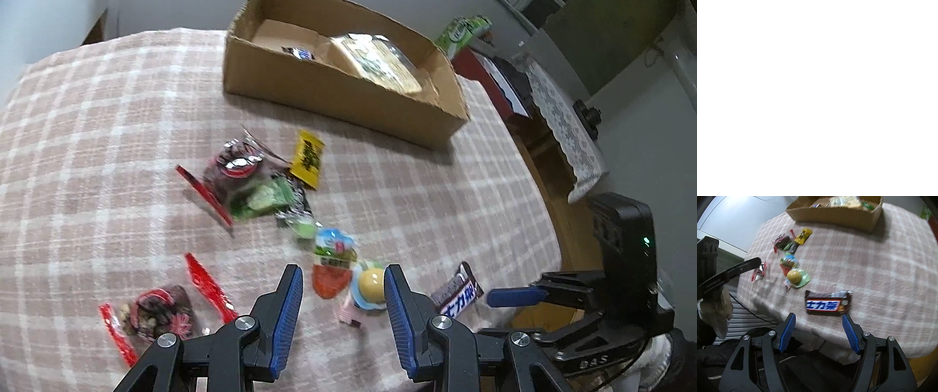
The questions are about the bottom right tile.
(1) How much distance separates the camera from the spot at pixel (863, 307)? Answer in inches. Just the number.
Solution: 5.2
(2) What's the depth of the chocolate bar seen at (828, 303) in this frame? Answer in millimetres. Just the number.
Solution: 139
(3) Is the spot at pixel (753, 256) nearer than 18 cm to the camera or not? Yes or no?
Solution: No.
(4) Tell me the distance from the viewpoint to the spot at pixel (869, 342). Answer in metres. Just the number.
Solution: 0.059
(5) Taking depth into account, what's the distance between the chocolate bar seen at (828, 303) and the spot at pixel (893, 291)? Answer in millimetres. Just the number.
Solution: 112
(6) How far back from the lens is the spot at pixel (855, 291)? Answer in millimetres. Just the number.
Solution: 143
